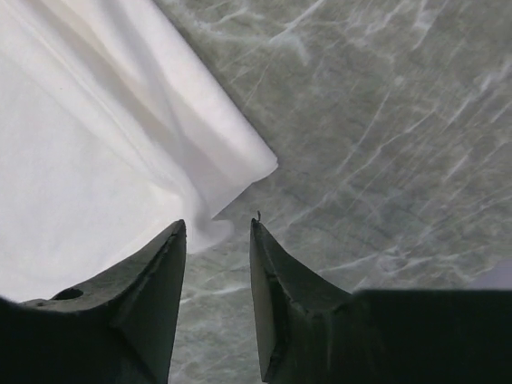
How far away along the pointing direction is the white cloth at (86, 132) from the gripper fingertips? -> About 65 mm.
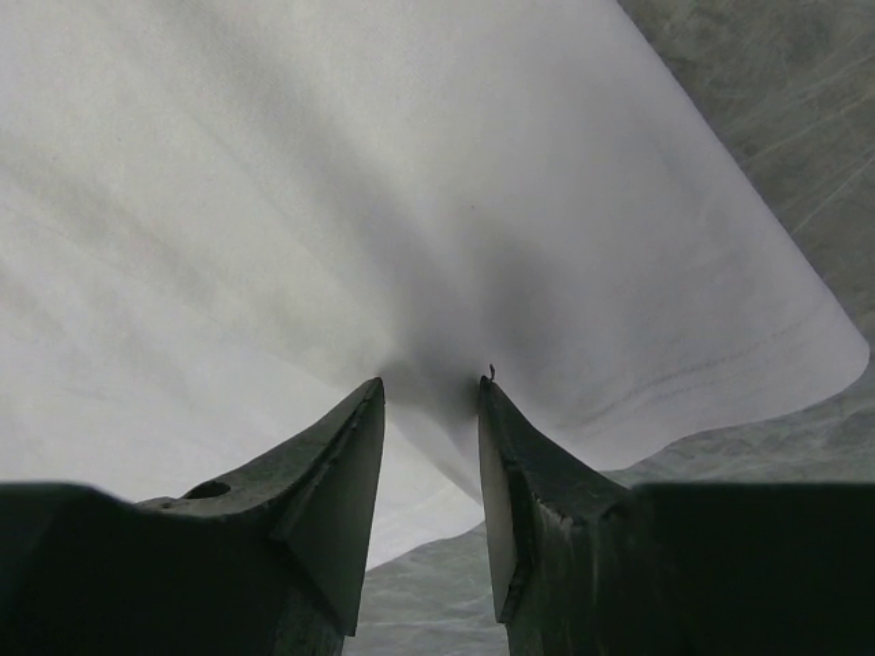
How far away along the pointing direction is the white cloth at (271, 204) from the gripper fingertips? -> About 17 mm.
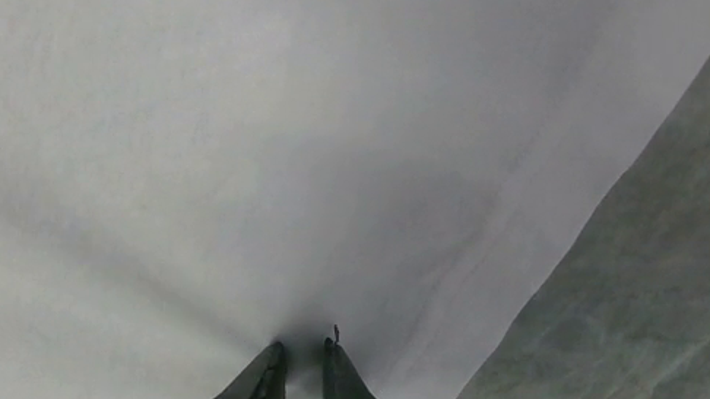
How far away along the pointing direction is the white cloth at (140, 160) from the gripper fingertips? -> About 13 mm.
